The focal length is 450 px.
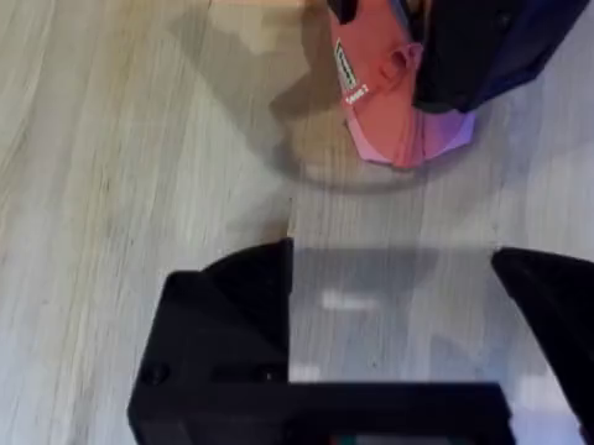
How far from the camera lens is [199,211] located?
33.5cm

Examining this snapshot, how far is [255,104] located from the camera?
0.34 m

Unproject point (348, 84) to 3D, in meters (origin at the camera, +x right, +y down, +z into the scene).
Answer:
(0.033, -0.088, 0.289)

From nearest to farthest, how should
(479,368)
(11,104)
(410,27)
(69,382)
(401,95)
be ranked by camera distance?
(410,27) < (401,95) < (479,368) < (69,382) < (11,104)

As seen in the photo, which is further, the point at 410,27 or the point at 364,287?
the point at 364,287

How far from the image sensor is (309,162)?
32.7 centimetres

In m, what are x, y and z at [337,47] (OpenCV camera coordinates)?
(0.026, -0.113, 0.292)

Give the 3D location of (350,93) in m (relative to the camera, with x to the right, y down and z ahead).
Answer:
(0.034, -0.082, 0.288)

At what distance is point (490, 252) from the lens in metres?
0.30

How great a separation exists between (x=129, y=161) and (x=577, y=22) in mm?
336

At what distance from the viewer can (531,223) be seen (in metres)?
0.30

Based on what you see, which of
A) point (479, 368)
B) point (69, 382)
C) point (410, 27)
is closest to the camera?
point (410, 27)

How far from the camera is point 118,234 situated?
34.3cm

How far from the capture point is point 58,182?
1.172 ft

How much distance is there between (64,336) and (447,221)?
0.29 meters

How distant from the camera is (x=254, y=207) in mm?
328

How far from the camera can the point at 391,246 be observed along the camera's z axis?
309 mm

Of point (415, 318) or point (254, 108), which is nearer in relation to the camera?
point (415, 318)

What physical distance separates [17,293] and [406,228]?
0.30 metres

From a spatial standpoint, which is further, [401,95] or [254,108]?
[254,108]

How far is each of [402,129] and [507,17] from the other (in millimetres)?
101

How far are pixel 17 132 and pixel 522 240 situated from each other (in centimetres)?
39.4

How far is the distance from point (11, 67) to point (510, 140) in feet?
1.31
